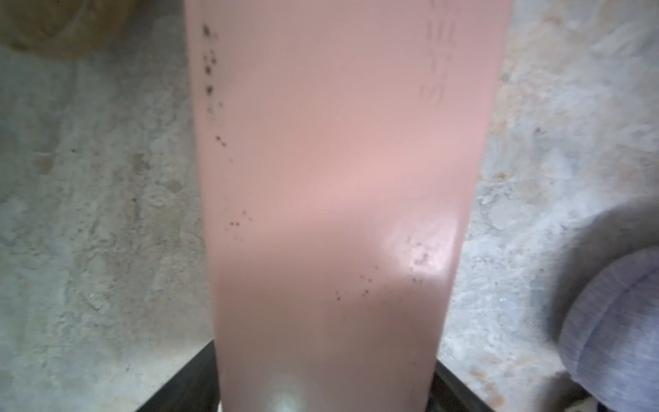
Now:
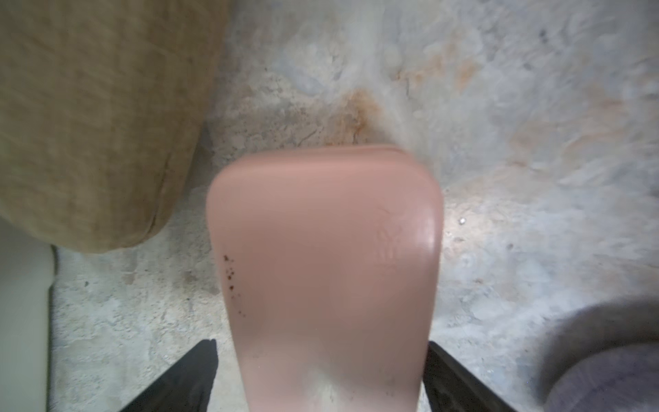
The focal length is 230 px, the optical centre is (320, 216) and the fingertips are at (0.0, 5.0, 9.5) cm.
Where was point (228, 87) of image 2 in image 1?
out of view
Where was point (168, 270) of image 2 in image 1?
[108, 151]
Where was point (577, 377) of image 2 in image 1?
[603, 283]
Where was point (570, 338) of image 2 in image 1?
[585, 252]
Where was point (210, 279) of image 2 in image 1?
[170, 167]
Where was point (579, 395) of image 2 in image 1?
[607, 300]
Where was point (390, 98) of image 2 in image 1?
out of view
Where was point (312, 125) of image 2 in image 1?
out of view
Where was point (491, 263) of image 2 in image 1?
[516, 153]
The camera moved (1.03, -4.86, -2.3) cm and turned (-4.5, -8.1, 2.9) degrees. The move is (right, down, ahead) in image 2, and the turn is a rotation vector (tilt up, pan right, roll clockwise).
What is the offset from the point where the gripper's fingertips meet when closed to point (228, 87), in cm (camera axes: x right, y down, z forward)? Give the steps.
In image 1: out of view, so can't triangulate
Estimated depth ≈ 7.9 cm
Right of the camera ≈ -3.2 cm
Down from the camera ≈ -4.2 cm
From the fingertips = (right, down, depth) - fingertips = (-3.2, -4.2, 7.9) - (0.0, 5.0, 9.5) = (-3.2, -9.2, -1.6) cm
Between the fingers? no
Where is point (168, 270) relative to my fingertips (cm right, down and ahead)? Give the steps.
In image 1: (108, 151)
Lens distortion: small
Without the rotation = (108, 151) rotated by (4.5, 8.1, -2.9) degrees = (155, 149)
Shift in y = 149 - 270 = -121 px
Pixels from centre = 149 - 216 = -67 px
Depth = (focal length × move down - pixels from centre × move ahead) / shift = (230 × (-4.86) - (-67) × (-2.3)) / (-121) = (-1117.8 - 154.1) / (-121) = -1271.9 / (-121) = 10.5 cm
Right of the camera ≈ -6.9 cm
Down from the camera ≈ 2.3 cm
From the fingertips = (right, down, depth) - fingertips = (-6.9, 2.3, 10.5) - (0.0, 5.0, 9.5) = (-6.9, -2.7, 1.0) cm
Between the fingers? no
